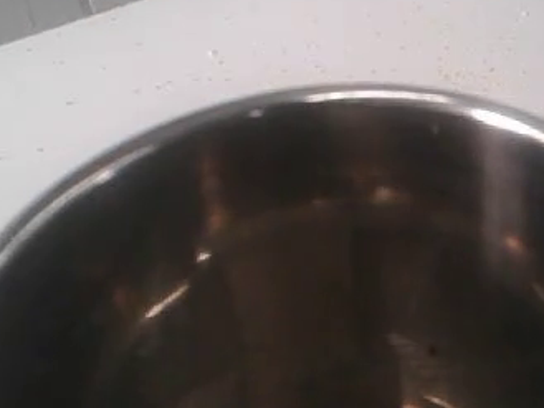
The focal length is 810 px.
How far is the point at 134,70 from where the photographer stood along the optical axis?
42.5cm

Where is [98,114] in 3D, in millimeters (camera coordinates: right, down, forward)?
(-83, -43, 403)

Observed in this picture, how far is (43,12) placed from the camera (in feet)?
2.997

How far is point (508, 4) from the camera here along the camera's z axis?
444 mm

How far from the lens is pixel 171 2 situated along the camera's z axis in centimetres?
46.8

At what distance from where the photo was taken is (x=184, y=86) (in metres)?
0.414

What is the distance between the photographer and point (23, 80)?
42.6 cm

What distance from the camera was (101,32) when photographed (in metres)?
0.451

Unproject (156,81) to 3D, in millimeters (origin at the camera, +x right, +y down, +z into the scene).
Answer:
(-58, -62, 418)

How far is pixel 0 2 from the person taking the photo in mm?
882

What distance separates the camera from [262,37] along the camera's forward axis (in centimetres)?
44.1

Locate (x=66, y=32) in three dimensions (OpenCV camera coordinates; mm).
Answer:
(-110, -93, 452)
